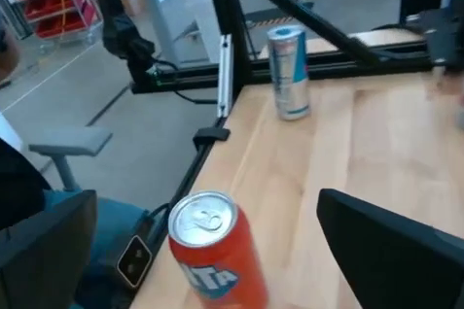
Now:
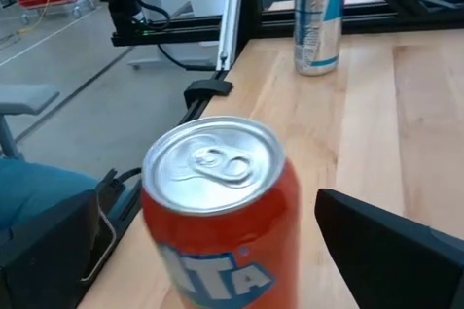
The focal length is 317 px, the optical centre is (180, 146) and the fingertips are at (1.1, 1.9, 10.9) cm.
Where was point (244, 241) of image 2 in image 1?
[219, 258]
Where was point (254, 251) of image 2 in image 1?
[225, 263]
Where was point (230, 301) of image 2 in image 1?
[218, 289]
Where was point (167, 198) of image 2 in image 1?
[182, 239]
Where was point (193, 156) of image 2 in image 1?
[193, 215]
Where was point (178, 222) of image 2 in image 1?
[188, 251]
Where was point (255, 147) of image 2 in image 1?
[224, 208]
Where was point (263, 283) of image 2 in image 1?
[233, 279]
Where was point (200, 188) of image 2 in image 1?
[197, 234]
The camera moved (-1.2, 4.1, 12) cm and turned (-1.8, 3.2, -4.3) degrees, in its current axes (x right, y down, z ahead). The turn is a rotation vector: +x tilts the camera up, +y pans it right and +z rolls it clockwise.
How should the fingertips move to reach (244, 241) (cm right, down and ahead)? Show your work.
Match in image 1: (219, 258)
Lens distortion: small
Corrected for the turn = (219, 258) rotated by (1.8, -3.2, 4.3) degrees = (193, 248)
Disparity in x = 193 - 244 = -51 px
Pixels from centre = 193 - 180 = 13 px
Depth = (focal length * move right - pixels from centre * move ahead) / disparity = (317 * (-1.2) - 13 * 12) / (-51) = (-380.4 - 156) / (-51) = -536.4 / (-51) = 10.5 cm
Right of the camera = (x - centre x) * depth / focal length = (244 - 180) * 10.5 / 317 = 2.1 cm
Down from the camera = (y - centre y) * depth / focal length = (241 - 146) * 10.5 / 317 = 3.1 cm
From the fingertips = (right, down, depth) - fingertips = (2.1, 3.1, 10.5) - (1.1, 1.9, 10.9) = (1.0, 1.2, -0.4) cm
If I closed now, would that point be between the fingertips? maybe
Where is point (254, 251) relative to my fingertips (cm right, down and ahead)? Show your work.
Match in image 1: (225, 263)
Lens distortion: small
Corrected for the turn = (225, 263) rotated by (1.8, -3.2, 4.3) degrees = (198, 254)
Disparity in x = 198 - 254 = -56 px
Pixels from centre = 198 - 180 = 18 px
Depth = (focal length * move right - pixels from centre * move ahead) / disparity = (317 * (-1.2) - 18 * 12) / (-56) = (-380.4 - 216) / (-56) = -596.4 / (-56) = 10.7 cm
Right of the camera = (x - centre x) * depth / focal length = (254 - 180) * 10.7 / 317 = 2.5 cm
Down from the camera = (y - centre y) * depth / focal length = (251 - 146) * 10.7 / 317 = 3.5 cm
From the fingertips = (right, down, depth) - fingertips = (2.5, 3.5, 10.7) - (1.1, 1.9, 10.9) = (1.4, 1.6, -0.2) cm
If I closed now, would that point be between the fingertips? maybe
